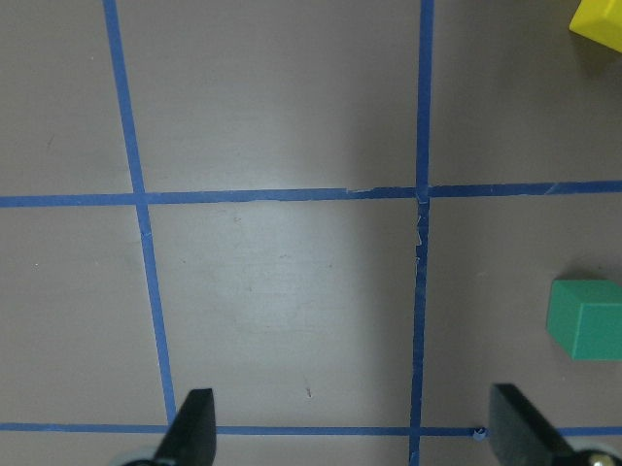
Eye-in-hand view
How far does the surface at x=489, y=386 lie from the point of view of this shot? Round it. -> 42 centimeters
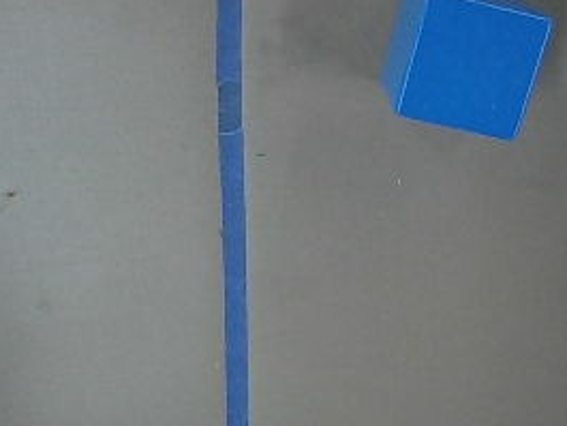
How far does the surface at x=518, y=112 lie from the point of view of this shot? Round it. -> 37 centimeters
